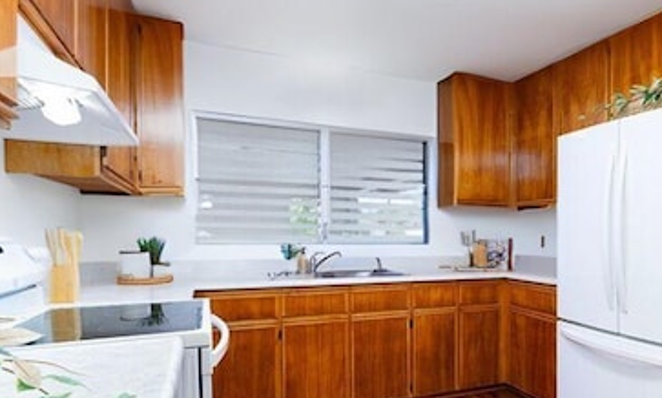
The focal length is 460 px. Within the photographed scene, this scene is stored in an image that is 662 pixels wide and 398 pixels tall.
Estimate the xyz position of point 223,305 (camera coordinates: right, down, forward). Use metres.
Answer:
(-0.57, 0.60, 2.57)

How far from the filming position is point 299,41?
10.1ft

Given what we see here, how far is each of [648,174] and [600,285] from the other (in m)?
0.55

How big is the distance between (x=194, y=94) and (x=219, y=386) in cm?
180

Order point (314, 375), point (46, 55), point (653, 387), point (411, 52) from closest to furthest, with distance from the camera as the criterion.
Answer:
point (46, 55) → point (653, 387) → point (314, 375) → point (411, 52)

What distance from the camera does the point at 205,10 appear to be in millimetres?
2762

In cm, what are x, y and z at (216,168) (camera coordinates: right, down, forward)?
(-73, -17, 323)

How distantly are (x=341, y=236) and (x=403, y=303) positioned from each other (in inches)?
30.2

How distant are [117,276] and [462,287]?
2129mm

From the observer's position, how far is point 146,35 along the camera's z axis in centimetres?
286

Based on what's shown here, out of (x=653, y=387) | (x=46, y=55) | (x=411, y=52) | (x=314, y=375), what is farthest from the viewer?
(x=411, y=52)

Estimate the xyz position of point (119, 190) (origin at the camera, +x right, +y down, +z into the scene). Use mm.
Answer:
(-1132, -19, 2745)

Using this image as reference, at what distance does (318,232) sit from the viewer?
132 inches

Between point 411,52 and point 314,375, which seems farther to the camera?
point 411,52

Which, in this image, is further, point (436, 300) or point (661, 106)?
point (436, 300)

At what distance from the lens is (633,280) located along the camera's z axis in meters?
1.84

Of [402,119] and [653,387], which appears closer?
[653,387]

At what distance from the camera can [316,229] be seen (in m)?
3.37

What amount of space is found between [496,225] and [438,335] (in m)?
1.25

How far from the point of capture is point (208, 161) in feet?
10.6

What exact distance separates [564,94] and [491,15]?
0.87 meters

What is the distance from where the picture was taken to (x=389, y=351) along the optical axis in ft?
9.20

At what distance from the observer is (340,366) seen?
271cm
